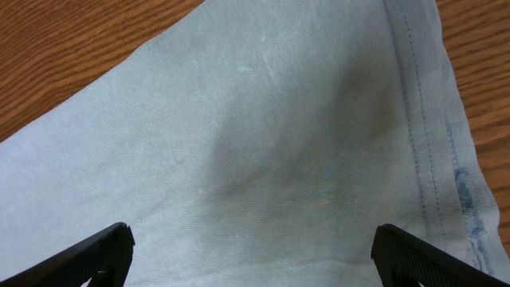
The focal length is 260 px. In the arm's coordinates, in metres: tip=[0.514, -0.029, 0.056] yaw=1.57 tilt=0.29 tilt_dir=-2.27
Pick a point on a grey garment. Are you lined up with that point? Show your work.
Grey garment: at (268, 138)
Where the gripper would land: (275, 179)
Gap right in the picture ≈ -0.005 m
Gap up in the picture ≈ 0.024 m
Picture right, in the arm's axes = (cos(yaw), sin(yaw)) = (cos(1.57), sin(1.57)) = (0.001, 1.000)
Picture up, in the arm's axes = (-sin(yaw), cos(yaw)) = (-1.000, 0.001)
Move = gap right * picture right + gap up * picture up = -0.005 * (0.001, 1.000) + 0.024 * (-1.000, 0.001) = (-0.024, -0.005) m
Goal = tip + move = (0.514, -0.029) + (-0.024, -0.005) = (0.490, -0.034) m
Distance to move = sqrt((-0.024)^2 + (-0.005)^2) = 0.025 m
Lined up (within 0.02 m)? 0.025 >= 0.02, so no
